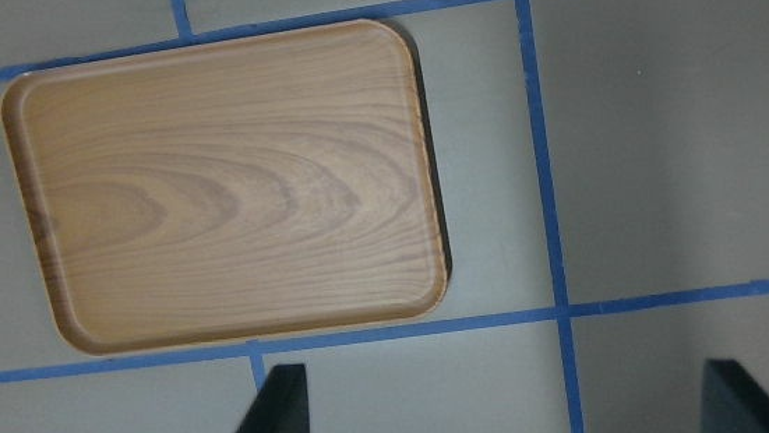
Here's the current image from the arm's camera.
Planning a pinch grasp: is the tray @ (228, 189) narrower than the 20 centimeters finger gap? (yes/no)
No
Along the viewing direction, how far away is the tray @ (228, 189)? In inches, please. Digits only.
19.0
